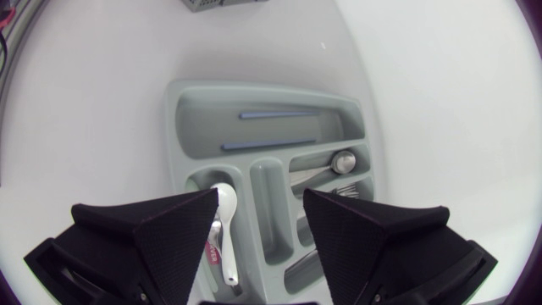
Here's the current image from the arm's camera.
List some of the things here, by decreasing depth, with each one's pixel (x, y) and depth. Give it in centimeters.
- metal spoon: [344, 162], 34.4 cm
- blue stick: [247, 115], 25.1 cm
- blue stick: [230, 146], 22.9 cm
- gray cutlery tray: [277, 258], 20.2 cm
- white plastic spoon: [227, 195], 19.6 cm
- metal spoon: [216, 227], 19.4 cm

